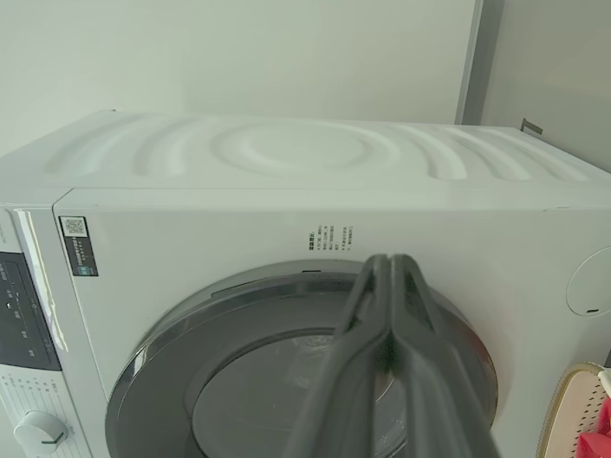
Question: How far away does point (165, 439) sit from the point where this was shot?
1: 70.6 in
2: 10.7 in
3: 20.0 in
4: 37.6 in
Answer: 3

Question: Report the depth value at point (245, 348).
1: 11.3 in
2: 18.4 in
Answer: 2

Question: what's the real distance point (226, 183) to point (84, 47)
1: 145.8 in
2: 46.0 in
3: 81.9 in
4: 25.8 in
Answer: 4

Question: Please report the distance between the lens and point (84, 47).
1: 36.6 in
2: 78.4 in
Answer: 1

